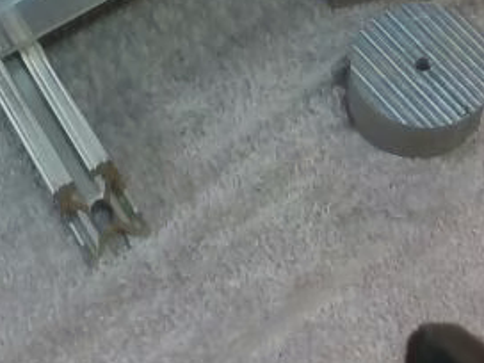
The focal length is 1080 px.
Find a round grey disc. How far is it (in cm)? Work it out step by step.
Pixel: (422, 68)
Edges: (389, 150), (445, 9)
Apparent size = √((445 − 389)² + (150 − 9)²) = 152 px
Actual size ≈ 5.4 cm
Depth = focal length × actual size / apparent size = 1080 × 5.4 / 152 = 38.4 cm
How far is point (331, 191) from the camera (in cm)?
39.6
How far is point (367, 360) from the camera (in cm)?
37.0
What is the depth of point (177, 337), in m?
0.38
